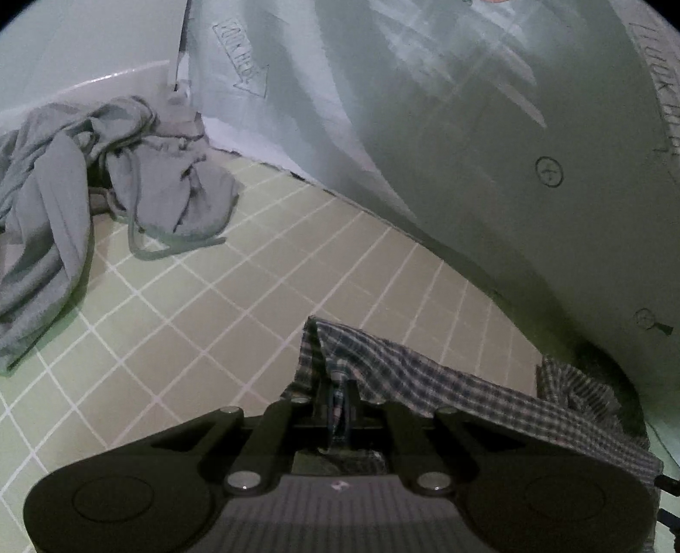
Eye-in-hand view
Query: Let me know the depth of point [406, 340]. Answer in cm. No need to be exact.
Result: Depth: 27 cm.
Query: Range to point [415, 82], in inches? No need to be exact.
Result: It's about 10 in away.
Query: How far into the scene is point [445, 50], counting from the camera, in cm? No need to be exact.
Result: Somewhere near 23 cm.
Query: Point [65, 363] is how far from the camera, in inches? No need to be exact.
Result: It's roughly 6 in from the lens.
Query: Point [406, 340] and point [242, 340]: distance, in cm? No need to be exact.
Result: It's about 14 cm.
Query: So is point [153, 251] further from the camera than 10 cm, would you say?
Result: Yes.
